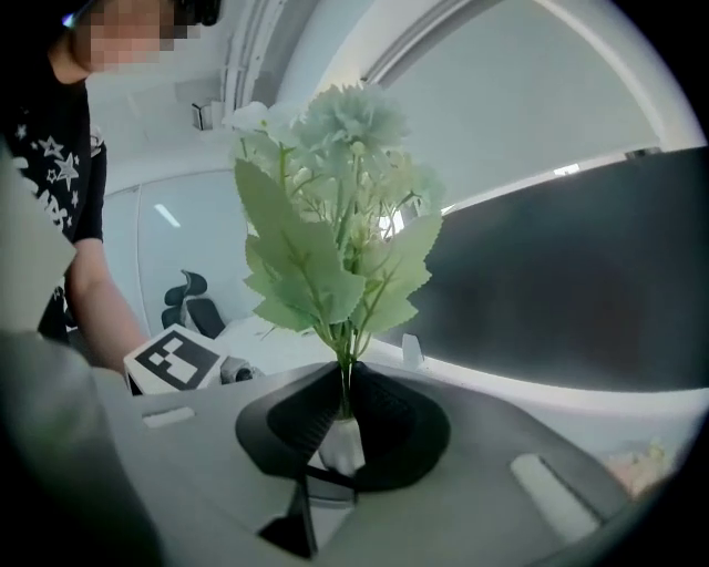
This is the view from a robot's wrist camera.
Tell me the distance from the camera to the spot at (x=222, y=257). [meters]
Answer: 1.329
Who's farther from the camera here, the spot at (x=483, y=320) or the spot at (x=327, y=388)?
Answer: spot at (x=483, y=320)
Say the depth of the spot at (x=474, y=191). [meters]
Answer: 0.338
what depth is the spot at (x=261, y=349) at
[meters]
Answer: 0.543
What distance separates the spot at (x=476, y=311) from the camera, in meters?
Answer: 0.189
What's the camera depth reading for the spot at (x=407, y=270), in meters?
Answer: 0.096
